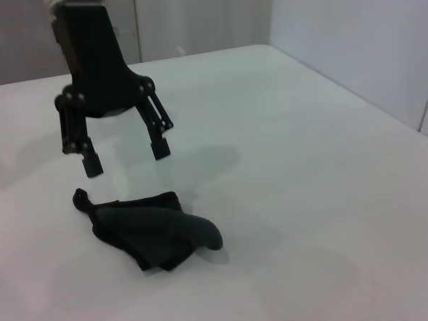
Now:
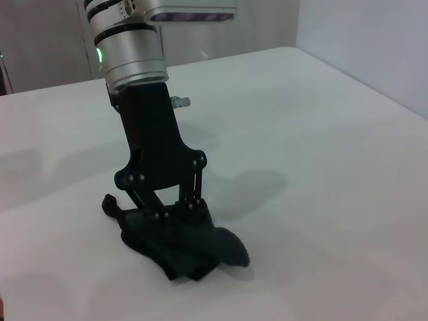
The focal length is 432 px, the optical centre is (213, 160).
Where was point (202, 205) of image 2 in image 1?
[174, 197]
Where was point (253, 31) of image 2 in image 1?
[230, 28]
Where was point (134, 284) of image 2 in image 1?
[107, 275]
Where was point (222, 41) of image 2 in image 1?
[199, 38]
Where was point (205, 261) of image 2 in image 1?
[177, 251]
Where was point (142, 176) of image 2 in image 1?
moved
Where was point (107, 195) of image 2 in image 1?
[77, 190]
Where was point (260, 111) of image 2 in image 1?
[234, 106]
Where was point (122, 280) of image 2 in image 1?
[94, 272]
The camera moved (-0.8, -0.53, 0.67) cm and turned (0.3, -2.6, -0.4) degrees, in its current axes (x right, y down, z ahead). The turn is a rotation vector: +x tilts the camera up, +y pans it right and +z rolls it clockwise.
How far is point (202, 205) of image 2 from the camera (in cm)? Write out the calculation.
In image 1: (174, 197)
Lens distortion: small
With the camera's turn undone = (174, 197) rotated by (-0.3, 2.6, 0.4) degrees = (193, 199)
Disparity in x = 193 - 202 = -9 px, too small to triangulate
Estimated depth ≈ 40.9 cm
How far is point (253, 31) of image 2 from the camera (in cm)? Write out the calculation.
In image 1: (230, 28)
Lens distortion: small
With the camera's turn undone = (230, 28) rotated by (-0.3, 2.6, 0.4) degrees = (251, 30)
Disparity in x = 251 - 253 = -2 px, too small to triangulate
Estimated depth ≈ 129.7 cm
